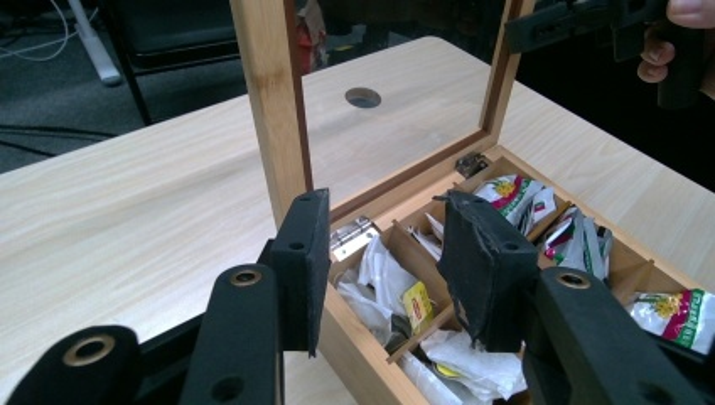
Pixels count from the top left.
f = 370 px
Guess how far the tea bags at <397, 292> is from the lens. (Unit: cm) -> It's about 23.6cm away.
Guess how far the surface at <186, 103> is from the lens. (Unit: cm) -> It's about 144.4cm away.
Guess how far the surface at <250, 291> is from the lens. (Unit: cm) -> It's about 6.6cm away.
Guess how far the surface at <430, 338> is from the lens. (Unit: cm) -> It's about 23.7cm away.
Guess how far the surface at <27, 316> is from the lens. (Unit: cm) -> It's about 26.4cm away.
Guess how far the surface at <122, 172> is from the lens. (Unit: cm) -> It's about 36.1cm away.
